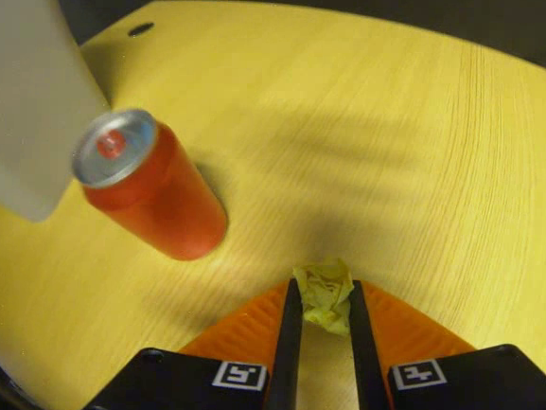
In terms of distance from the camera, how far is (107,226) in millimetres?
244

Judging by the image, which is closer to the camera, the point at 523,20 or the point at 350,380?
the point at 350,380

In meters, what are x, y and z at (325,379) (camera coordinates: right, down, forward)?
(0.028, 0.129, 0.163)

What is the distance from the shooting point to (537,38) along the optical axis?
0.222 meters

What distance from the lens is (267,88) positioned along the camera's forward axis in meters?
0.302

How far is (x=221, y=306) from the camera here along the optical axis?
202mm

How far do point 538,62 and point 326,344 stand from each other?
0.480 m

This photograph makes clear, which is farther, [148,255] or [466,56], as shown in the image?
[466,56]

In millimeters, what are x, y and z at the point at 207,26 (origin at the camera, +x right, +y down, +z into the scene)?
(-118, -320, 403)

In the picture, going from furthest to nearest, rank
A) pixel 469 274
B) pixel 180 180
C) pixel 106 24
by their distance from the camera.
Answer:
pixel 106 24 → pixel 469 274 → pixel 180 180

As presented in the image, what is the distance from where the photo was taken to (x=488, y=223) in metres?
0.194

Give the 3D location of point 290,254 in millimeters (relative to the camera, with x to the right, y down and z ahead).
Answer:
(12, 40, 214)

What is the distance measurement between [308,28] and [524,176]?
1.149ft

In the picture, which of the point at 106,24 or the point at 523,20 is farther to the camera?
the point at 106,24

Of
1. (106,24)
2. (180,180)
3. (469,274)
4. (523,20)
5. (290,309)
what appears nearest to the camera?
(290,309)

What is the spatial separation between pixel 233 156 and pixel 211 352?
0.664ft

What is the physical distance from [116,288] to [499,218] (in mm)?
314

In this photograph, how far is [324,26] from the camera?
35.4 cm

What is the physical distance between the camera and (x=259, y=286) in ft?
0.675

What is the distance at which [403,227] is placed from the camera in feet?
0.682

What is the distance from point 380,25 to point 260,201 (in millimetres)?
342

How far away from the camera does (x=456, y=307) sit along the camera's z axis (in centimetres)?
17.2

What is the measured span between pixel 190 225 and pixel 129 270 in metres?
0.090
